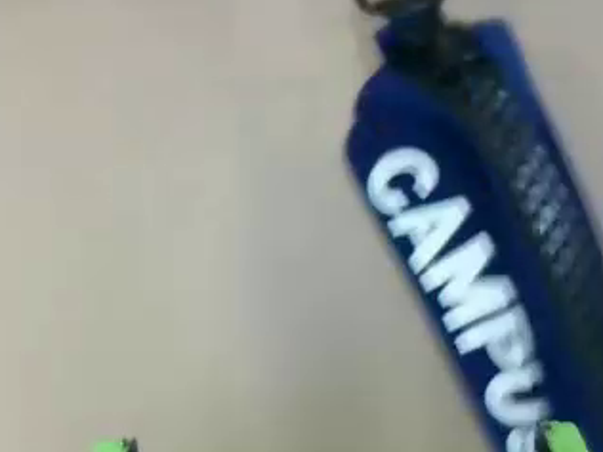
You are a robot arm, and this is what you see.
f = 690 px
The spot at (262,44) closer than 10 cm to the lens? Reply YES or NO. Answer: NO
I'd like the distance from the camera to the spot at (550,128). (Unit: cm) Answer: 24.0
How far back from the lens is the spot at (373,142)? (Unit: cm) Answer: 28.9
Do you think the spot at (111,96) or the spot at (510,128) is closer to the camera? Answer: spot at (510,128)
